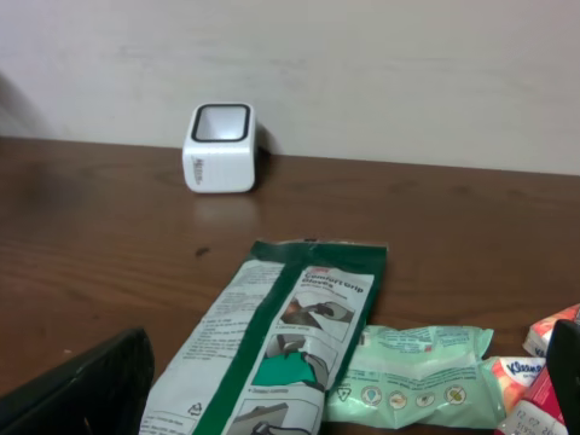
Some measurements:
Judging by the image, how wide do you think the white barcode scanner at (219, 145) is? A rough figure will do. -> 88 millimetres
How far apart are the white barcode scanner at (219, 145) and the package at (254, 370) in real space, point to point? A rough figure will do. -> 318 millimetres
